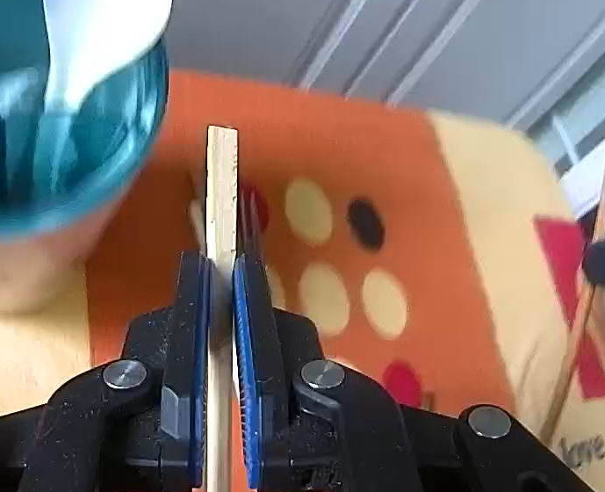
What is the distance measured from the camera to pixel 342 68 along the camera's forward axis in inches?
29.50

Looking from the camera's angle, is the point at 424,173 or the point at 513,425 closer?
the point at 513,425

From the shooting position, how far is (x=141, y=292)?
10.17 inches

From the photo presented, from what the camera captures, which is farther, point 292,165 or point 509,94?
point 509,94

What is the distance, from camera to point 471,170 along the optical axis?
1.364 feet

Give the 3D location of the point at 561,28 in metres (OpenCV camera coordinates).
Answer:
(0.429, -0.320, 0.747)

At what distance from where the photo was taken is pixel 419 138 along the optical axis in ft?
1.324

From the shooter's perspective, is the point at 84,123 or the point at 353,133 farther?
the point at 353,133

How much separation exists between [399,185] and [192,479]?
1.043ft

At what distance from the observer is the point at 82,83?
0.183m

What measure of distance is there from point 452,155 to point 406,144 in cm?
4.6

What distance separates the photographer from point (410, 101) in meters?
0.852

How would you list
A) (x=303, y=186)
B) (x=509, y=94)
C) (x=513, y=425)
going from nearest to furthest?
(x=513, y=425)
(x=303, y=186)
(x=509, y=94)

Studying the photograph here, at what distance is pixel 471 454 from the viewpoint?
70 millimetres

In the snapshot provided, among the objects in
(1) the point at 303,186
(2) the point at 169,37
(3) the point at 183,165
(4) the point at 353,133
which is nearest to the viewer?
(3) the point at 183,165

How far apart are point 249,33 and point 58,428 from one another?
0.656 m

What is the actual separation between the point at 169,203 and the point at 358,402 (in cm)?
22.5

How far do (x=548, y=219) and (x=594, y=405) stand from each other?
163 mm

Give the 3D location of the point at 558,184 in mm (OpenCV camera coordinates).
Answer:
(243, -47, 469)

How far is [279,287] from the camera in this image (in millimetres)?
295

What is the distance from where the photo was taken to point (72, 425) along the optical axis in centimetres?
6.9

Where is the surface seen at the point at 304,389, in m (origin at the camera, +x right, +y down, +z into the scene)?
(0.001, 0.023, 0.084)

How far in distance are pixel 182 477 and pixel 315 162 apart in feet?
0.946
